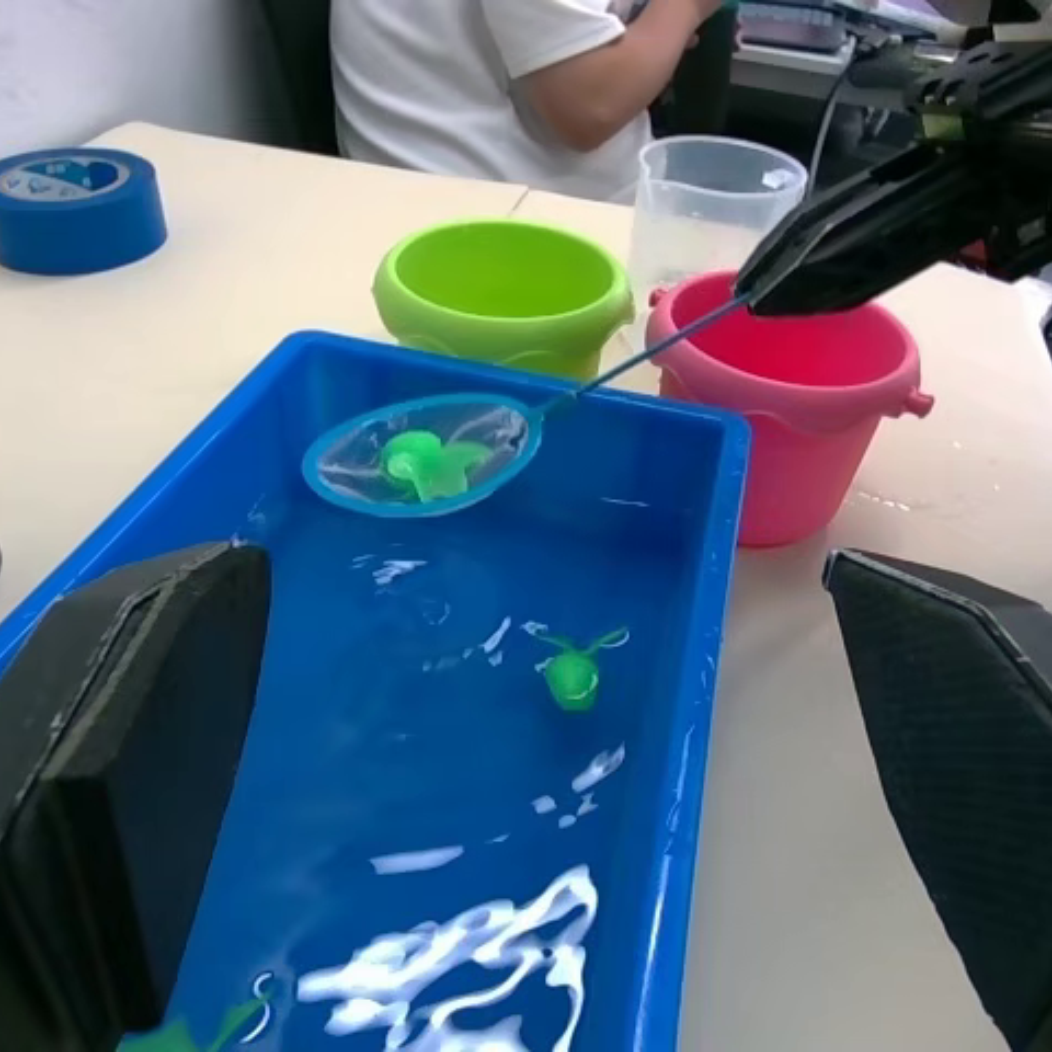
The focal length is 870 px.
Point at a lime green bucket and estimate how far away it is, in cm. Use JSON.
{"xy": [500, 292], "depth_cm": 44.4}
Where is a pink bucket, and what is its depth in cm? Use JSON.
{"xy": [803, 393], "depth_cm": 31.0}
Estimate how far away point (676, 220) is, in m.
0.47
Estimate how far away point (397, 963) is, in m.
0.23
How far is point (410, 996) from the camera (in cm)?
21.9
